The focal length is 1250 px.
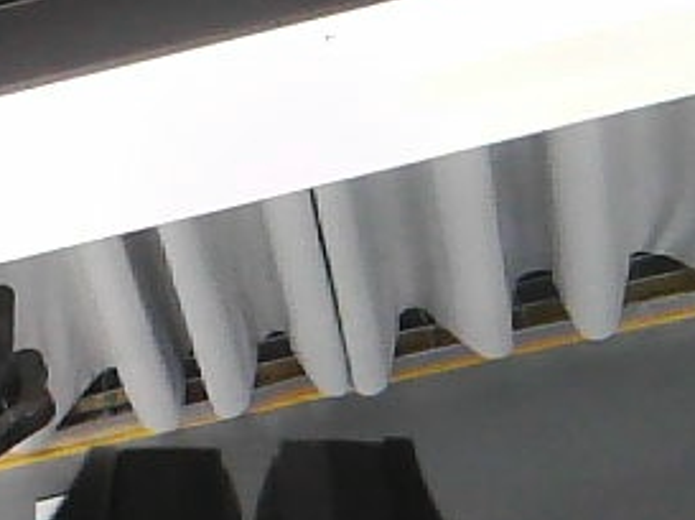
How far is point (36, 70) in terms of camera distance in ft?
0.970

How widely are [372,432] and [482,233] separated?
9.41 inches

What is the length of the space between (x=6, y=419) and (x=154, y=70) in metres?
0.104

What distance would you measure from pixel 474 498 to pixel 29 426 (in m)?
0.929

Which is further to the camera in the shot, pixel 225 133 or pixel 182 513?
pixel 225 133

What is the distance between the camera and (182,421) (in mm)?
1361

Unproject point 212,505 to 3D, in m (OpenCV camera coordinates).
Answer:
(-0.011, 0.019, 0.099)

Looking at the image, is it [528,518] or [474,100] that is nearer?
[474,100]

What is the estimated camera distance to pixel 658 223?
1350 millimetres

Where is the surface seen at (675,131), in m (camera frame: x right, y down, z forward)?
(0.324, -0.128, 1.274)

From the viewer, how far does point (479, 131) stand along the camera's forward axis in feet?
0.971

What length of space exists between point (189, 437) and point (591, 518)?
1.376ft

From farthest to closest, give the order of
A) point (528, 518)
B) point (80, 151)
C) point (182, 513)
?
1. point (528, 518)
2. point (80, 151)
3. point (182, 513)

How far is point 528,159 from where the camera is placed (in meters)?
1.253

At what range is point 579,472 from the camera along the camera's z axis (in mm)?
1257

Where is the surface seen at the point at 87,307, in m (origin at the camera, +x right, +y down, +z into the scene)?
(-0.269, 0.049, 1.286)

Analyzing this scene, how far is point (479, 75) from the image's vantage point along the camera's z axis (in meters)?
0.288

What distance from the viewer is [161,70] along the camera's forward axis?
0.978 ft

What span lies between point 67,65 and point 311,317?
0.987 m

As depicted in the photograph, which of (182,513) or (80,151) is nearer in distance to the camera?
(182,513)

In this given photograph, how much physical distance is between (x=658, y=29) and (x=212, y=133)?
10.4 cm

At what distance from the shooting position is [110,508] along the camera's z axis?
0.318ft

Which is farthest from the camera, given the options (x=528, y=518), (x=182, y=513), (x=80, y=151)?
(x=528, y=518)
